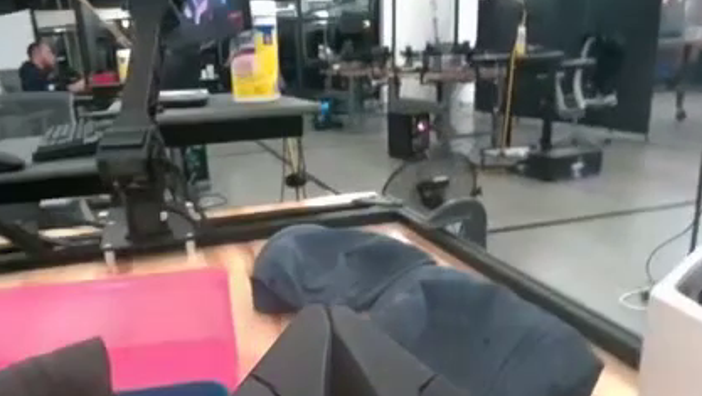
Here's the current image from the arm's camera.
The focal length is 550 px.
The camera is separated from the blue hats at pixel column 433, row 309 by 0.45m.
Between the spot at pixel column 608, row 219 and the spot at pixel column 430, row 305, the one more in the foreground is the spot at pixel column 430, row 305.
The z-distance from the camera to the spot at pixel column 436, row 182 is 3.07m.
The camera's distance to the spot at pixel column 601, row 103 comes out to 4.86m.
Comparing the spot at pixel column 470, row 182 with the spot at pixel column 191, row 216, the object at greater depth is the spot at pixel column 470, row 182.
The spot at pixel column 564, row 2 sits 4.86m from the camera.
